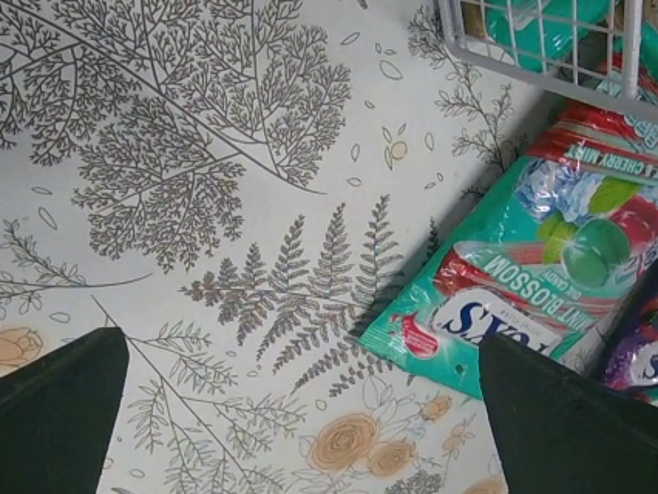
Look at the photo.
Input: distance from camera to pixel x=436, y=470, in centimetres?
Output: Somewhere near 36 centimetres.
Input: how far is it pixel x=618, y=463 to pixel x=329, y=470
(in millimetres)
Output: I'd say 255 millimetres.
